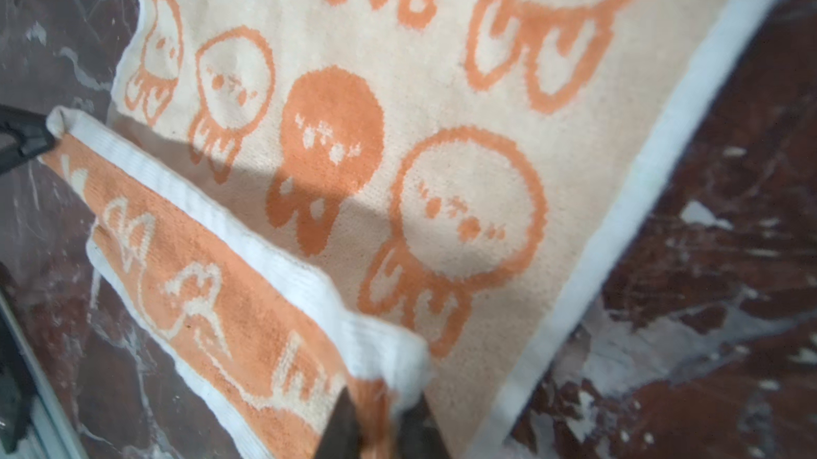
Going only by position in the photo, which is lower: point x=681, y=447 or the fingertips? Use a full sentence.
In the photo, point x=681, y=447 appears lower than the fingertips.
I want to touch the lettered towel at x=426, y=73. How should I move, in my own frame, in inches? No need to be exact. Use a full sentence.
The move that takes the tool tip to the lettered towel at x=426, y=73, in its own frame, is 1 inch right, 3 inches up and 2 inches forward.
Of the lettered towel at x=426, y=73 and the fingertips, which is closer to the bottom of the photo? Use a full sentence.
The fingertips are closer to the bottom edge than the lettered towel at x=426, y=73.
